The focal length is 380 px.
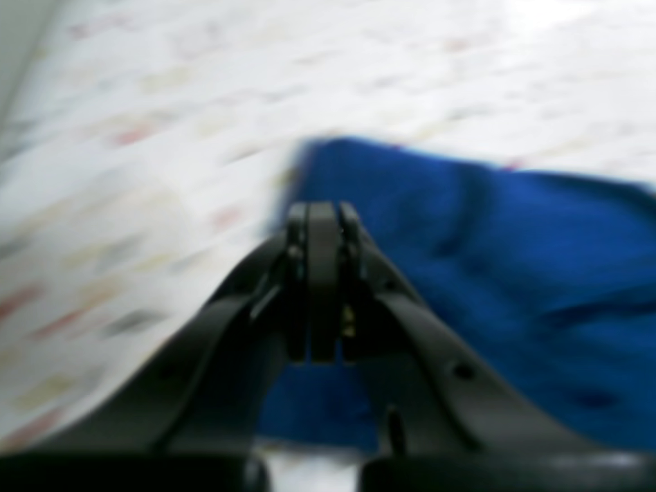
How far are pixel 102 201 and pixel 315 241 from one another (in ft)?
0.424

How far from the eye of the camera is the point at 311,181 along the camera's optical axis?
198 millimetres

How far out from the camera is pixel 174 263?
0.180 metres

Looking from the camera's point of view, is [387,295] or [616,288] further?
[616,288]

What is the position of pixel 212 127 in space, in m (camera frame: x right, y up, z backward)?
(-0.061, 0.062, -0.196)

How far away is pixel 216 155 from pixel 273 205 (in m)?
0.040

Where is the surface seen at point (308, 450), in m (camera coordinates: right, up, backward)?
(-0.009, -0.092, -0.168)

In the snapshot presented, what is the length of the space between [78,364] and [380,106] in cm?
19.8

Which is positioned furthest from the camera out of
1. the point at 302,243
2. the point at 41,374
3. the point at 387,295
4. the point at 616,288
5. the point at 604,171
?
the point at 604,171

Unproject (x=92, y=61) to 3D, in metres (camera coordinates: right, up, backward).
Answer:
(-0.123, 0.096, -0.192)

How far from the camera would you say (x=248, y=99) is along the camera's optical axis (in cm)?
20.2

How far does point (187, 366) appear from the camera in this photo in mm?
63

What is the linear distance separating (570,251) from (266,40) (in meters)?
0.202

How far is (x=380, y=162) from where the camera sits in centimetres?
20.4

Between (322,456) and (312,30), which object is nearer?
(322,456)

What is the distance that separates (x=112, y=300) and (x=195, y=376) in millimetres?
136

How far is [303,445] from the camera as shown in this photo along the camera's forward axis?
0.168 m

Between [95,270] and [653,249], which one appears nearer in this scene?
[95,270]

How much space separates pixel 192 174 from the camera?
190 millimetres

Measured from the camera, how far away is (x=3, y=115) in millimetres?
184

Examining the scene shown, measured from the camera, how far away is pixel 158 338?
0.565 feet

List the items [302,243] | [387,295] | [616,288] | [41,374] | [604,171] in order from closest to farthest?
[387,295] < [302,243] < [41,374] < [616,288] < [604,171]

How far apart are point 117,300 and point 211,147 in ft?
0.290
